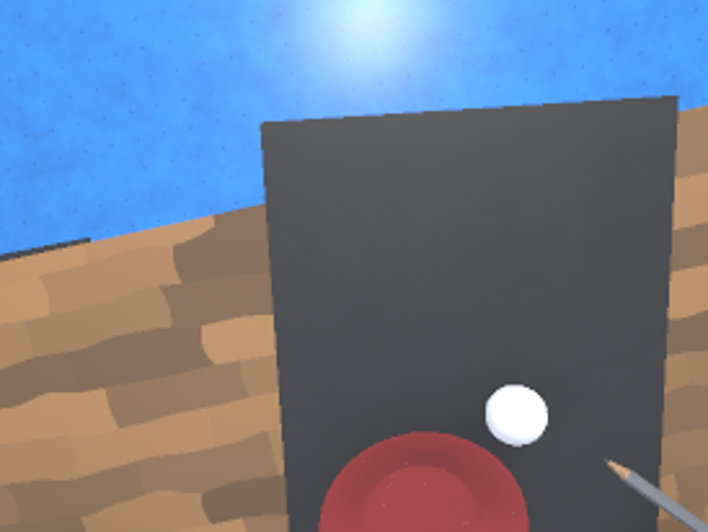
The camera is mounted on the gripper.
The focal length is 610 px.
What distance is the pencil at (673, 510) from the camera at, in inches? 17.5 inches
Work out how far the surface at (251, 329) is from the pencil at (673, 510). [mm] 326 millimeters
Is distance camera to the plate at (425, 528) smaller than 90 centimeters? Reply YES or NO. YES
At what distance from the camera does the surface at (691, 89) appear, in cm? 106.6 centimeters
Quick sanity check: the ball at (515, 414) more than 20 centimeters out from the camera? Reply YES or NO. YES
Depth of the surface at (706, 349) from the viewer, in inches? 17.5 inches
